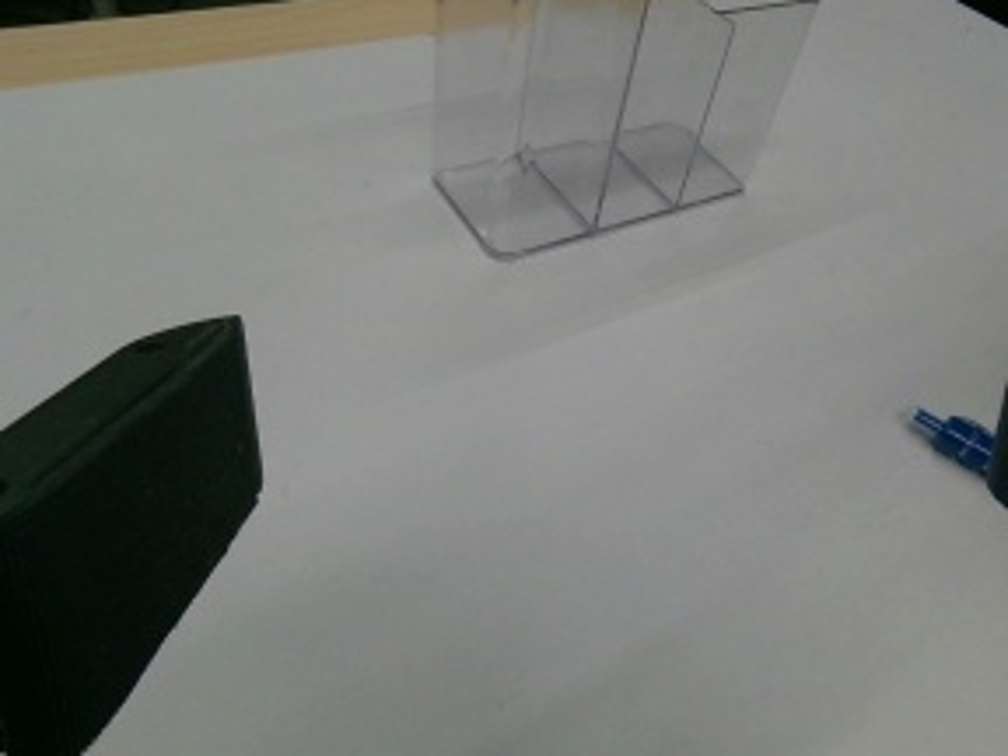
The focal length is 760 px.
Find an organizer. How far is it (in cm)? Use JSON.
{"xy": [621, 29], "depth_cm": 23.3}
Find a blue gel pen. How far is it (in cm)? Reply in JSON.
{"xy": [964, 439], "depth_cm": 24.3}
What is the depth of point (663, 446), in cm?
23.2
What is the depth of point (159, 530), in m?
0.072
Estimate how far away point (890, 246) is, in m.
0.323
